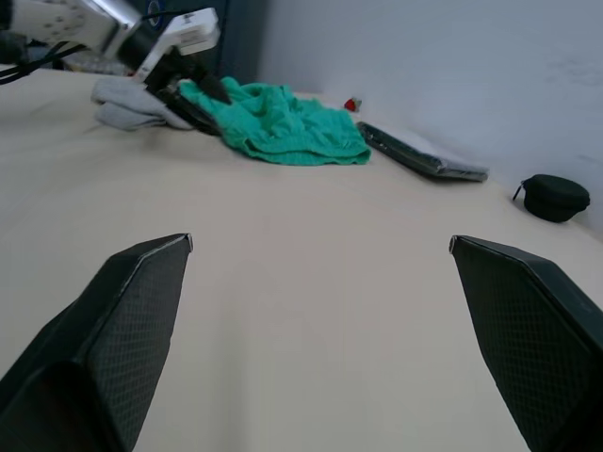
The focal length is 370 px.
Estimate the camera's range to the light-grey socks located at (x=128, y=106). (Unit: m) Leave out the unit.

0.541

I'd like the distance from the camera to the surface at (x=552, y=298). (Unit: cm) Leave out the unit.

6.3

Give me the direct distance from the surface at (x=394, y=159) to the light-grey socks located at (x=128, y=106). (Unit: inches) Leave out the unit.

17.4

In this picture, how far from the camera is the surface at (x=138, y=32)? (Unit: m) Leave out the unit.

0.385

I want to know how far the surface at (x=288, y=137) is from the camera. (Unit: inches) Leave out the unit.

21.5

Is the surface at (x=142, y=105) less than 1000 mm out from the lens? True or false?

true

